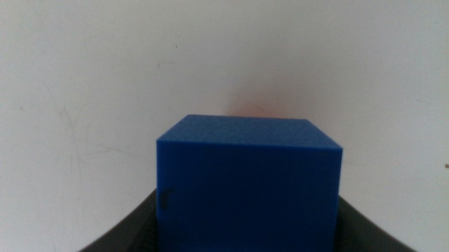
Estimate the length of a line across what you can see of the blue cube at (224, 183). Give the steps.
Real span: about 5.4 cm
Endpoints: (157, 183), (339, 183)
Span in the image = 339 - 157 = 182 px
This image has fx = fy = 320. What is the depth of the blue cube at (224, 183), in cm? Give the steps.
Distance = focal length * real span / span in the image = 320 * 5.4 / 182 = 9.5 cm
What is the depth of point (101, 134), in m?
0.232
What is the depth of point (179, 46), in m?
0.230
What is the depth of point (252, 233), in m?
0.098
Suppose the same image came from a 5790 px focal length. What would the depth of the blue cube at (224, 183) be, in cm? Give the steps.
Distance = focal length * real span / span in the image = 5790 * 5.4 / 182 = 171.8 cm
